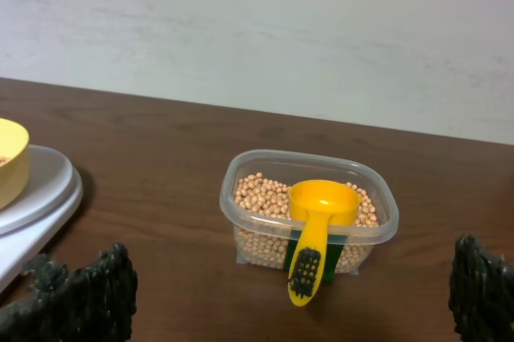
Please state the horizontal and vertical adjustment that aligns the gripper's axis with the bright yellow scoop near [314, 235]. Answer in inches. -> right: 0.8 in and down: 3.0 in
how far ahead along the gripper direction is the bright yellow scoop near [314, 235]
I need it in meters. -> 0.121 m
